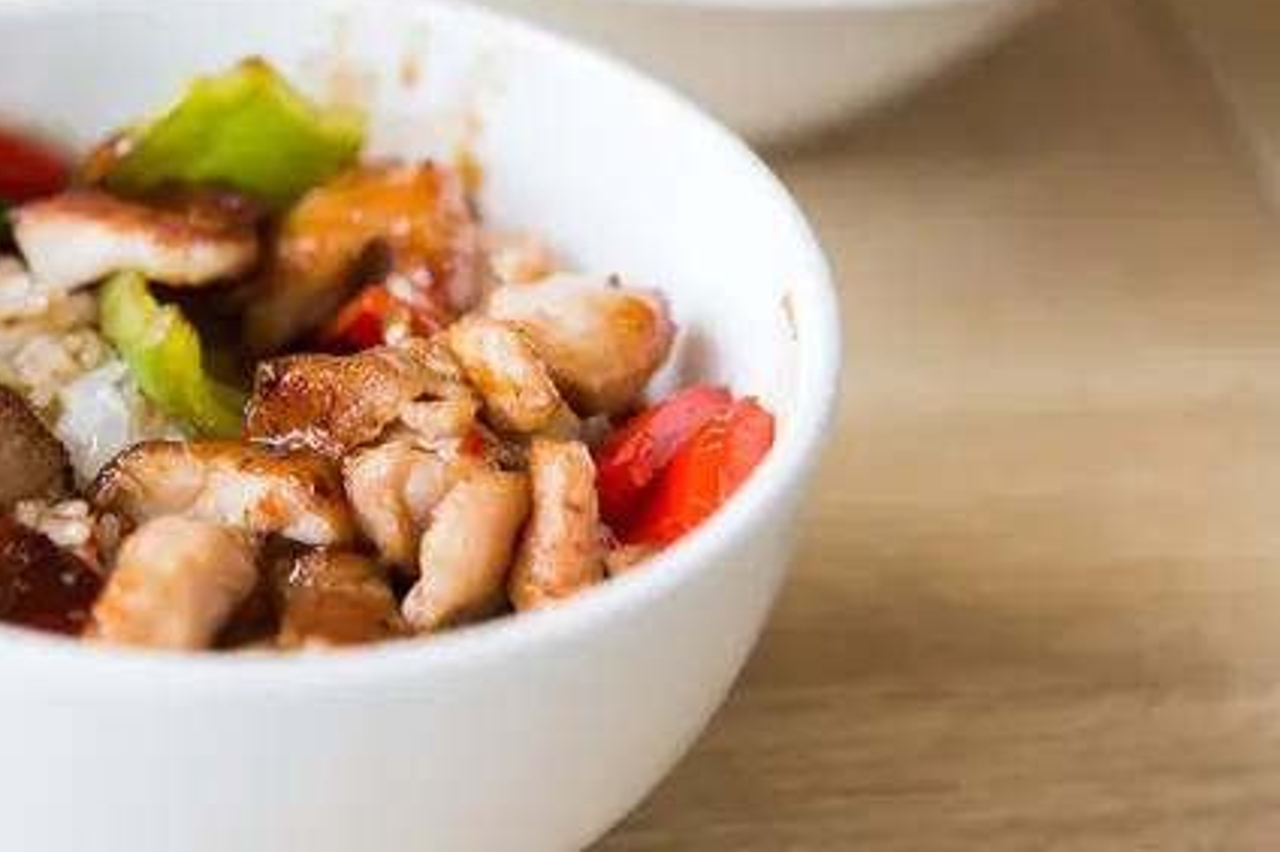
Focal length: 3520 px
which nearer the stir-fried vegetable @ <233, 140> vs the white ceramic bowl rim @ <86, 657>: The white ceramic bowl rim
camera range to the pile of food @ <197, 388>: 41cm
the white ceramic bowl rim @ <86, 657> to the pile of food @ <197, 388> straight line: 7cm
